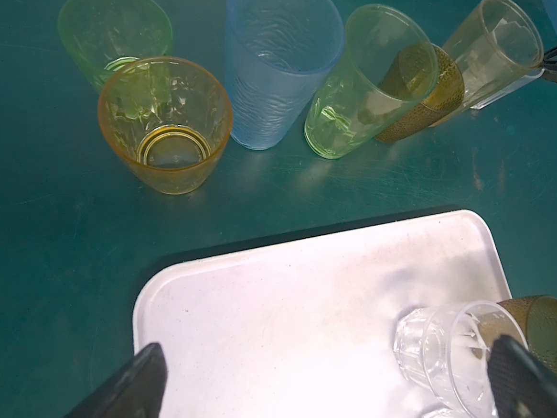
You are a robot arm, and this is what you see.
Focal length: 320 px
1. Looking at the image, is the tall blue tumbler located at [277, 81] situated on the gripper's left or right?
left
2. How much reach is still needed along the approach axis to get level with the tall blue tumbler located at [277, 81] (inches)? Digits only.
6.1
